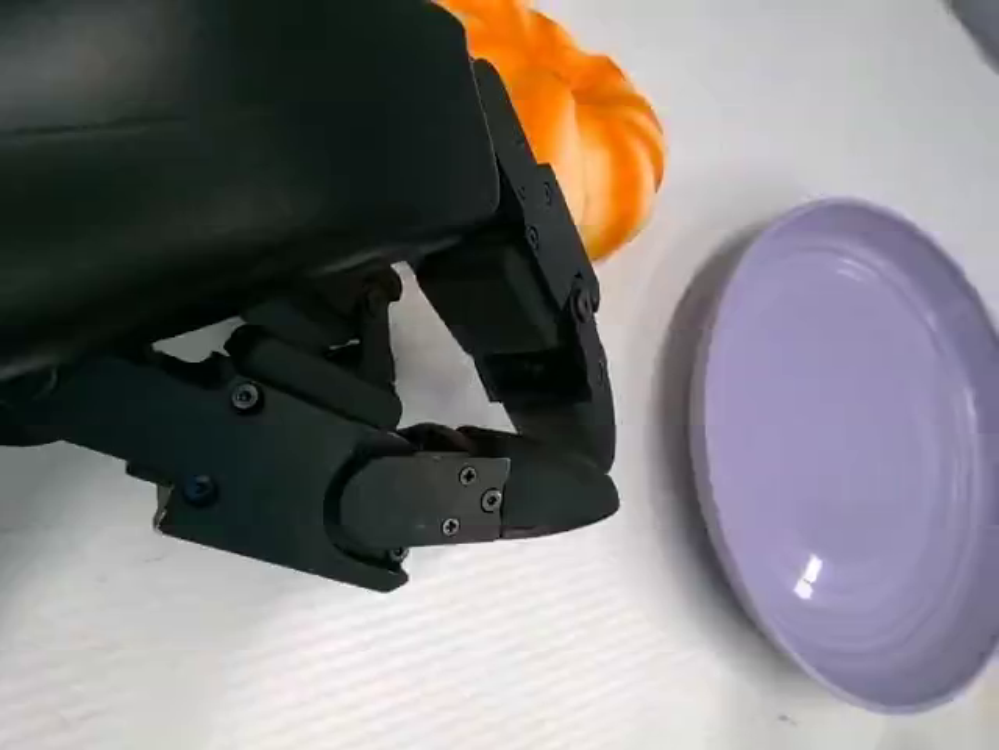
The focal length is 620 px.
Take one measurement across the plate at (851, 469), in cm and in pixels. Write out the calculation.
Actual size ~ 18.9 cm
Opposite edges: (843, 199), (843, 696)
Size in the image = 696 - 199 = 497 px
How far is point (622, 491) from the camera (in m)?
0.218
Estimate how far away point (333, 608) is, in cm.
17.4
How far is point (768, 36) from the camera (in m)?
0.284
